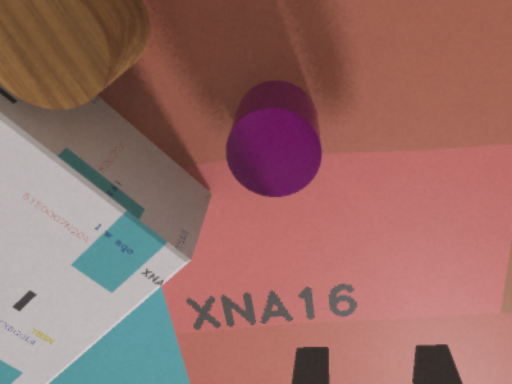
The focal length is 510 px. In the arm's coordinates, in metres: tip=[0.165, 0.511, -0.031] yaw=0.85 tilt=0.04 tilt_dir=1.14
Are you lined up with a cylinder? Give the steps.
Cylinder: pixel (274, 140)
Where the gripper would land: (354, 266)
Error right in the picture: about -0.019 m
Error up in the picture: about 0.049 m
Picture right, in the arm's axes = (cos(yaw), sin(yaw)) = (cos(0.85), sin(0.85)) = (0.660, 0.751)
Picture up, in the arm's axes = (-sin(yaw), cos(yaw)) = (-0.751, 0.660)
Move = error right * picture right + error up * picture up = -0.019 * (0.660, 0.751) + 0.049 * (-0.751, 0.660) = (-0.049, 0.018) m
Target = tip + move = (0.165, 0.511) + (-0.049, 0.018) = (0.116, 0.529) m
Distance to move = sqrt((-0.049)^2 + 0.018^2) = 0.052 m
Lined up (within 0.02 m)? 0.052 >= 0.02, so no
